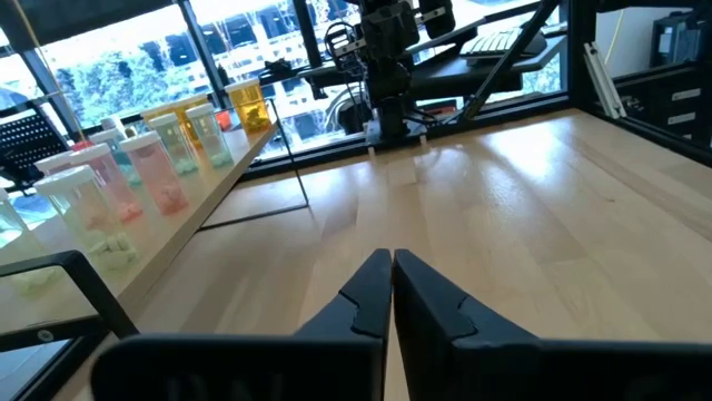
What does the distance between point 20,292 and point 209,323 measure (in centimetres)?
19.0

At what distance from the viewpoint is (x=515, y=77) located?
0.762 m

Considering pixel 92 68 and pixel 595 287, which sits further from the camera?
pixel 92 68

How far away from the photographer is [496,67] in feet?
2.262

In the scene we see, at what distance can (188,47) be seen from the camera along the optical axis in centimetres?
251.6

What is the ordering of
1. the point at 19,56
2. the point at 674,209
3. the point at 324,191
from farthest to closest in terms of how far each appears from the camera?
the point at 19,56
the point at 324,191
the point at 674,209

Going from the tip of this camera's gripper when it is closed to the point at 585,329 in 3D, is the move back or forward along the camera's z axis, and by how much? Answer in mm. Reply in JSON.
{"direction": "forward", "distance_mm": 156}

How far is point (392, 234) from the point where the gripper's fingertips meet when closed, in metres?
0.350

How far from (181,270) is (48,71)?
295.2cm

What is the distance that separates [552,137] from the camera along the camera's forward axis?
595 mm

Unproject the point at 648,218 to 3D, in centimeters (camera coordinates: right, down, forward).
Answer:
(28.6, 1.5, 35.3)

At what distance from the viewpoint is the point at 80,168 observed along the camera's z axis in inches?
11.05

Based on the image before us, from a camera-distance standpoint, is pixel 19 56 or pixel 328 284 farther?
pixel 19 56

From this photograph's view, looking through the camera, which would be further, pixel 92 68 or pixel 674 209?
pixel 92 68

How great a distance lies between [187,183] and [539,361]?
38.4cm

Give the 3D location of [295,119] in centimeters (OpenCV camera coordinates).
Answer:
(-48.4, -64.1, 274.5)

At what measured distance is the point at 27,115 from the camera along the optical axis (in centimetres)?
205.6

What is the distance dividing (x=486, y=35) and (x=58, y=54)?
2.959 meters

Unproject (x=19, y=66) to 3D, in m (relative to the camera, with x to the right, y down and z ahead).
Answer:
(-2.274, -0.922, 2.393)

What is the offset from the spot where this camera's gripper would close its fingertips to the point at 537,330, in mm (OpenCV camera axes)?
(128, 78, 166)

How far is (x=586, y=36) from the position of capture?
2.159 feet

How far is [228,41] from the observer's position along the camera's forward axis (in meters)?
2.514

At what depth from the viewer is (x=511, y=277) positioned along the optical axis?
333 millimetres

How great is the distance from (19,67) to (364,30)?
3018 millimetres

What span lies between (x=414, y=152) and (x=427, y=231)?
11.86 inches

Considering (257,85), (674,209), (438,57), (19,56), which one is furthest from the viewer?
(19,56)

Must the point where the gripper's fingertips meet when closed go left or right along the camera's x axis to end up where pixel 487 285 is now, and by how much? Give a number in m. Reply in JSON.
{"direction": "right", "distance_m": 0.109}
